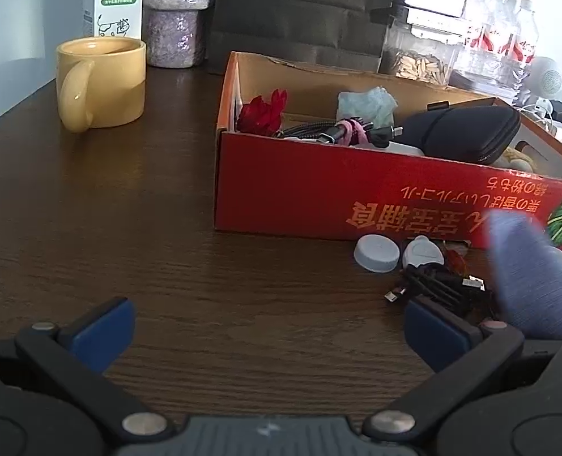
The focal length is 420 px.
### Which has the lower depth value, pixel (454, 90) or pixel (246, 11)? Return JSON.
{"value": "pixel (454, 90)"}

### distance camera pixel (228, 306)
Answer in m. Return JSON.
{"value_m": 0.228}

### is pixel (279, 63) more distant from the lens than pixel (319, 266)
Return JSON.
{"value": true}

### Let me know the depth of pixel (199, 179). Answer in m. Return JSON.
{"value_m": 0.334}

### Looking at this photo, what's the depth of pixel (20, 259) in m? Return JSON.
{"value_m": 0.225}

